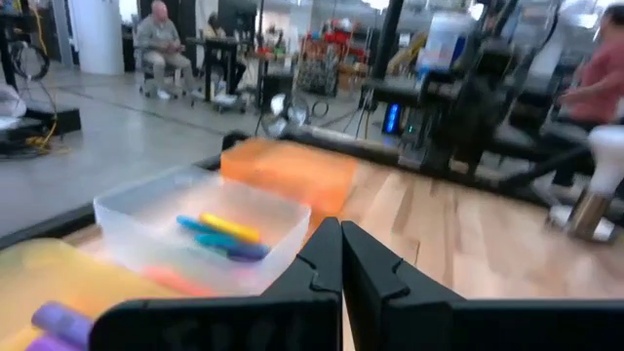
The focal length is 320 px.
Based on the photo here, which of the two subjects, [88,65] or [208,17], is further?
[88,65]

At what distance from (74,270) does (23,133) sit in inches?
149.12

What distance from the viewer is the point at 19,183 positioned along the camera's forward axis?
2215 mm

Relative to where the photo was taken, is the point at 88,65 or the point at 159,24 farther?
the point at 88,65

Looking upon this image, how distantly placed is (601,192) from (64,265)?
2.302ft

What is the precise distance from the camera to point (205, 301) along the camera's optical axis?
0.118 feet

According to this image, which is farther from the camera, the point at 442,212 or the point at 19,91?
the point at 19,91

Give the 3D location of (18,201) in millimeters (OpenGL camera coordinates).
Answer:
(-1916, -147, -2018)

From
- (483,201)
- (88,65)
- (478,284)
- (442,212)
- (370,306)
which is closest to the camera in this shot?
(370,306)

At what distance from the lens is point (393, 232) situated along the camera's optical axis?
44.9 centimetres

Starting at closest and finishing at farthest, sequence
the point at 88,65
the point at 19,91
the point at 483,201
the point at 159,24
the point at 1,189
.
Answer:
the point at 483,201, the point at 1,189, the point at 19,91, the point at 159,24, the point at 88,65

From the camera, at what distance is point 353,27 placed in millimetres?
4083

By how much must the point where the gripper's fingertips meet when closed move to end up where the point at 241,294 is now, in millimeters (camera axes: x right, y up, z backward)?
(-70, -76, -149)

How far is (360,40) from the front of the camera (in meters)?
4.124

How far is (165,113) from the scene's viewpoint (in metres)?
4.139

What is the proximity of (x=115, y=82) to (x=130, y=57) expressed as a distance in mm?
572

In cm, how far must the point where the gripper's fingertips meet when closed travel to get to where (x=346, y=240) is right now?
2.1

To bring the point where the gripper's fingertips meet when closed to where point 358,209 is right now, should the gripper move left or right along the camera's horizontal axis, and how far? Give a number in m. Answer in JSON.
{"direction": "right", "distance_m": 0.059}

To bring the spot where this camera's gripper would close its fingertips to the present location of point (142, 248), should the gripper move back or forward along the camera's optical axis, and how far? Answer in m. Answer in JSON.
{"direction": "forward", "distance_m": 0.171}

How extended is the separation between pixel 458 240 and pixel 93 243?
0.462 meters

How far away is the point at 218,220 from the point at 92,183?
249.6 cm

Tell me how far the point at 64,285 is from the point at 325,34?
14.500ft

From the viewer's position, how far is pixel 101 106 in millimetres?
4124

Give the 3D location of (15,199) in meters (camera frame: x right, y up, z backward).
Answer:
(-1.952, -0.135, -2.036)

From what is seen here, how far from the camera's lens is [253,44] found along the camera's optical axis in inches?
173.35

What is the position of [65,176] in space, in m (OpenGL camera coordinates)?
(-1.902, 0.013, -2.387)

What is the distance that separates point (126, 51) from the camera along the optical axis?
17.506 ft
